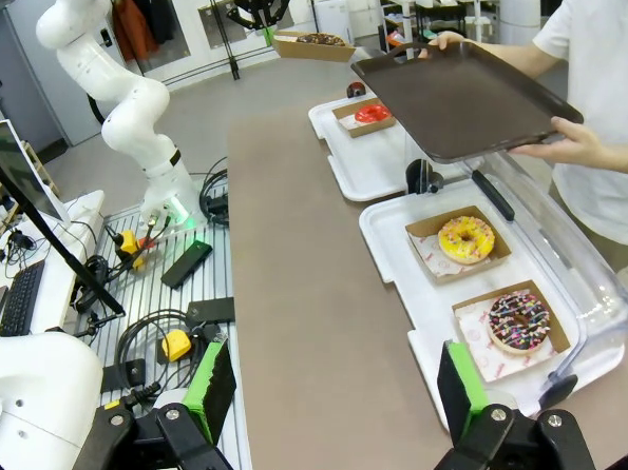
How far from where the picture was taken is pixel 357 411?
0.480 m

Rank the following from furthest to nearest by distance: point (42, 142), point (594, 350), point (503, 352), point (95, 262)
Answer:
point (42, 142) → point (95, 262) → point (503, 352) → point (594, 350)

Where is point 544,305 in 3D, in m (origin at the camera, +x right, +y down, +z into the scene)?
(0.337, 0.101, 0.484)

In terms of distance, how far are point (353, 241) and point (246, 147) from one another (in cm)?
49.7

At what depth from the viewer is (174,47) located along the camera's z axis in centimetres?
374.1

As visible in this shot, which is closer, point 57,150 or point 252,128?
point 252,128

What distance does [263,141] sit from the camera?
3.401 feet

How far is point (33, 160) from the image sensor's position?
111.62 inches

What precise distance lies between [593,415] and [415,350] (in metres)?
0.286

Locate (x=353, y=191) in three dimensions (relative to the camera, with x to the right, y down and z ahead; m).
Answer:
(0.082, -0.092, 0.795)

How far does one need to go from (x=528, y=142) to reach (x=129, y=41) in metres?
4.227

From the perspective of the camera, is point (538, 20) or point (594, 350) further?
point (538, 20)

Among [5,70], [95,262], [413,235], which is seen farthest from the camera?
[5,70]

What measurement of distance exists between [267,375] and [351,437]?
0.160 meters

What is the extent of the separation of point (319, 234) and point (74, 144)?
446.6 cm

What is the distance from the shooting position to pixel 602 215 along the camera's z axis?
2.034ft

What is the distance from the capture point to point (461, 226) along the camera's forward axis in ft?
2.056

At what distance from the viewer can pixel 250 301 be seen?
65.2 cm

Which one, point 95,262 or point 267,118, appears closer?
point 95,262

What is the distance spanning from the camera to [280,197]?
842 millimetres

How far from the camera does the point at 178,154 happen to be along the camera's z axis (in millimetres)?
1010

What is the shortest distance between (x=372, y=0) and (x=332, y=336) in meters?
4.260

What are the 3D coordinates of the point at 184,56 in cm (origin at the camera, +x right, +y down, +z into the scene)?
(-146.3, -202.3, 383.0)
